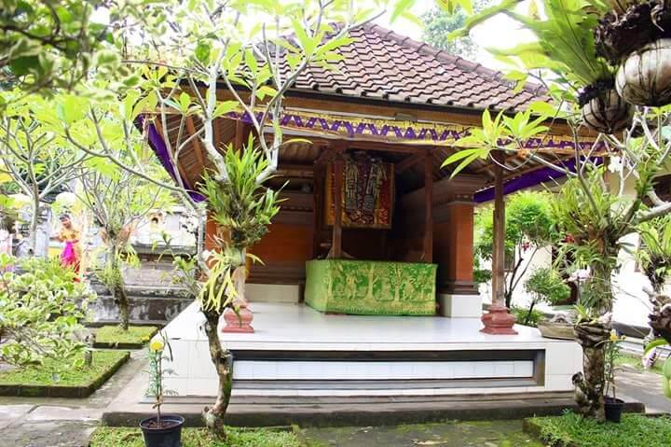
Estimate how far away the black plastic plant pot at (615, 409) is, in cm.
449.2
